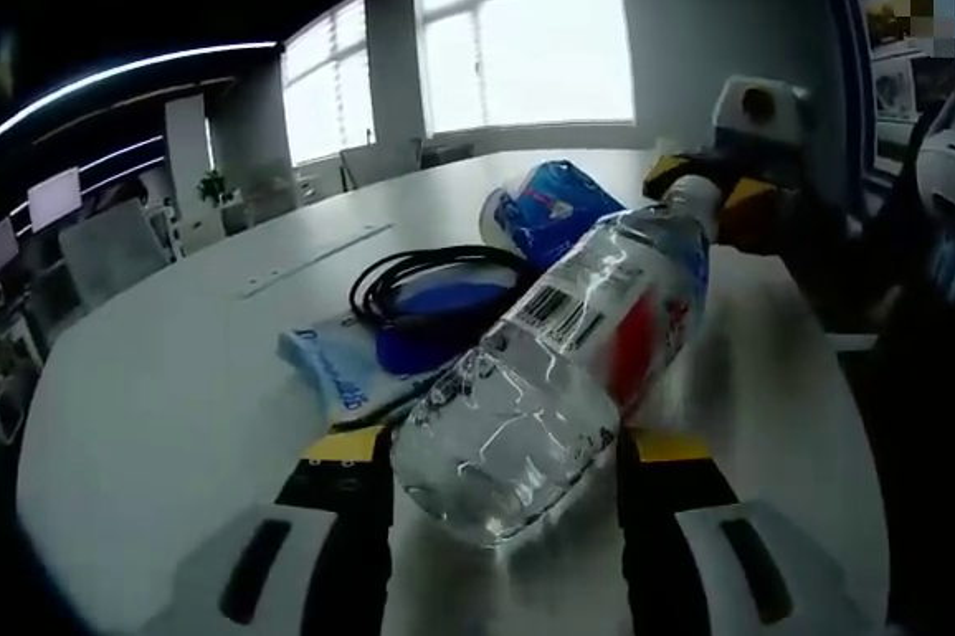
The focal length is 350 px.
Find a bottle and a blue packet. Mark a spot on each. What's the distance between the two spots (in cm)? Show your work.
Bottle: at (514, 422), depth ≈ 9.3 cm
Blue packet: at (559, 202), depth ≈ 26.3 cm
Difference in the image plane ≈ 10.1 cm
Depth difference = 26.3 - 9.3 = 17.0 cm
Straight-line distance = √(difference in the image plane² + depth difference²) = √(10.1² + 17.0²) = 19.8 cm
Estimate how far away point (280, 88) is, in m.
3.47
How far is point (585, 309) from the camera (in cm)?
10.8
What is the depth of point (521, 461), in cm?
8.8
